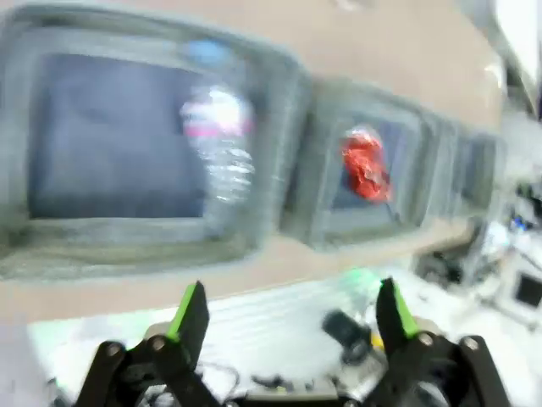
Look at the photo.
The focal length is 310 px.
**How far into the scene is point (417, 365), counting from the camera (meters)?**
0.082 meters

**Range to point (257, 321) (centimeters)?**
67.3 centimeters

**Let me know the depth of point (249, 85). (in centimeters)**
32.4 centimeters

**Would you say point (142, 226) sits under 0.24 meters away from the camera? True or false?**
False

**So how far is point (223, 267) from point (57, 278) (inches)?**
6.4 inches

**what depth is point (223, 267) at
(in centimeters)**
30.0 centimeters

